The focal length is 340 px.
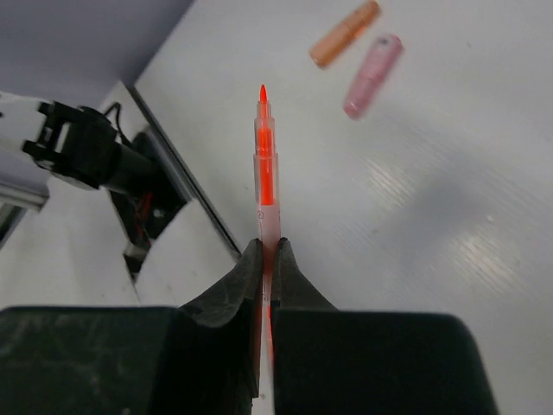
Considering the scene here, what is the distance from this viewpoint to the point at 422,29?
12.50 inches

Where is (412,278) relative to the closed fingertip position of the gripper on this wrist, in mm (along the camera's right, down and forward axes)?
(102, 36, 103)

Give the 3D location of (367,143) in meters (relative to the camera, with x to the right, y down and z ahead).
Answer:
(0.077, -0.057, 0.311)

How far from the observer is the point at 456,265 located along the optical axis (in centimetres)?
23.9

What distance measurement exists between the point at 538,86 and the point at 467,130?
5.4 cm

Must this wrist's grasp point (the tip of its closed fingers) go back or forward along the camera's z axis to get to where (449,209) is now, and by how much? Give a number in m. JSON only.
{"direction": "forward", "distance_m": 0.104}

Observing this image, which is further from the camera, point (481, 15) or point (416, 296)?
point (481, 15)

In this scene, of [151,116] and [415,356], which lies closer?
[415,356]

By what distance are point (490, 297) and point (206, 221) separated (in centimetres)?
28.6

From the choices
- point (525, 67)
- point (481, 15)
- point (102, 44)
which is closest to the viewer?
point (525, 67)

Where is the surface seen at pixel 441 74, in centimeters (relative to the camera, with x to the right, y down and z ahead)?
(13.7, -11.3, 29.1)

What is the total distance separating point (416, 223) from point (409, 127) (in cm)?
8.7

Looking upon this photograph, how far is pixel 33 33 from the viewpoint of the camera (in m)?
0.548

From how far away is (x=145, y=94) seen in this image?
59.4 cm

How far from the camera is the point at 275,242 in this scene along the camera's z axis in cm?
13.9

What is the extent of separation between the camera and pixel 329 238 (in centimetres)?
30.2

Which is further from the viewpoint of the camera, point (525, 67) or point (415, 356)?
point (525, 67)

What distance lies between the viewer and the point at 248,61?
0.454 m

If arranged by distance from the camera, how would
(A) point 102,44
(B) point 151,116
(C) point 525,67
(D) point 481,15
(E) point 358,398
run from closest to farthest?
(E) point 358,398 → (C) point 525,67 → (D) point 481,15 → (B) point 151,116 → (A) point 102,44

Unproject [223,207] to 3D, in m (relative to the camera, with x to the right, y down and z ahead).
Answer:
(-0.070, 0.003, 0.392)

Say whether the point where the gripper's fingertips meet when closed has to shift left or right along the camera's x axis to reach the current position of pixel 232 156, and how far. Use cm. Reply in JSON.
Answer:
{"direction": "left", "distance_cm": 5.7}

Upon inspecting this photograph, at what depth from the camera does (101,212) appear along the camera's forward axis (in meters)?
0.546

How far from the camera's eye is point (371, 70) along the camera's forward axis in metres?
0.320

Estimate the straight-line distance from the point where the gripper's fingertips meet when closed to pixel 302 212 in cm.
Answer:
18.0

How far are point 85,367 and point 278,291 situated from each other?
61 mm

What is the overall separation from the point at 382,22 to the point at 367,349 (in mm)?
386

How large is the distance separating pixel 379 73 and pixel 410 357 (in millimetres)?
329
